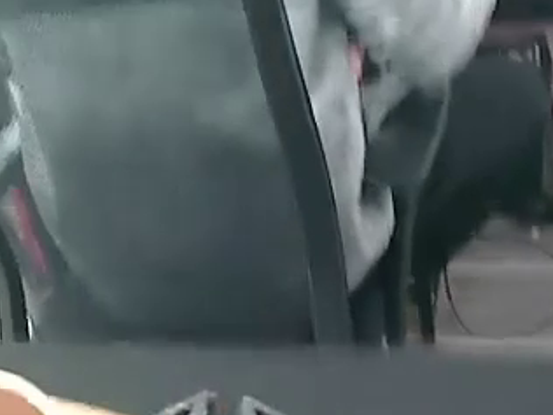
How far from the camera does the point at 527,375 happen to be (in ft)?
1.46

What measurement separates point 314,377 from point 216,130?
0.26 m

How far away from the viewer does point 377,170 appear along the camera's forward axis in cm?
80.4

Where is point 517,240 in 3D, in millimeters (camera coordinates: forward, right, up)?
(1577, 475, -66)

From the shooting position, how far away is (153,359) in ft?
1.72

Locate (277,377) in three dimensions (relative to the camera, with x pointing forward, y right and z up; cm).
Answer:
(48.6, 0.1, -10.5)

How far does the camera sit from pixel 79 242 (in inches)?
30.55

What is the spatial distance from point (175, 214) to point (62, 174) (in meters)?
0.11

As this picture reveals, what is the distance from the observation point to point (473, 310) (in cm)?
145.5

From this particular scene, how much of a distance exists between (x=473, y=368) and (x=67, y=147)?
0.42 metres

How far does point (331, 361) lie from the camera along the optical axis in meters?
0.49

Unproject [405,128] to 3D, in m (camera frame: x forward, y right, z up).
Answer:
(0.820, 0.131, 0.079)

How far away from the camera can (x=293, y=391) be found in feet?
1.56

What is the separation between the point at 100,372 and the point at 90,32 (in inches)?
10.81

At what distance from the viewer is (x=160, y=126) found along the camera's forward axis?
0.67 metres

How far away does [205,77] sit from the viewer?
640 millimetres

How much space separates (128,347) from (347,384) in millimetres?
161

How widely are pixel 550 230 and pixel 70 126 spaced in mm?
1142
